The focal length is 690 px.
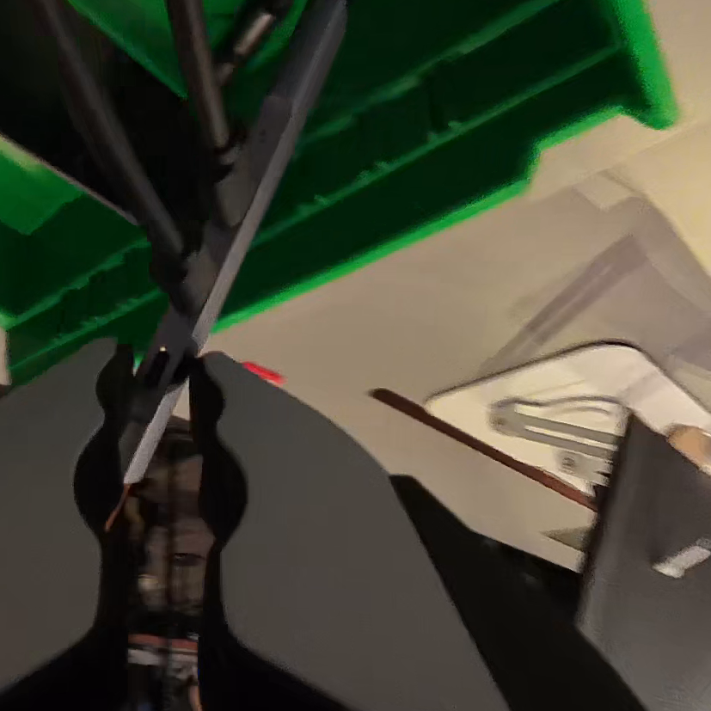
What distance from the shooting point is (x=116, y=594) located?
0.233 feet

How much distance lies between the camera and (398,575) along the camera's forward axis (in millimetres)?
82

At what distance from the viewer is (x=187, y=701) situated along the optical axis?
9.134 ft

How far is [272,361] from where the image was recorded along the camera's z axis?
561 mm

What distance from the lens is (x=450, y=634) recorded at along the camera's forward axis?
76 millimetres

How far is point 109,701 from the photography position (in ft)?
0.231
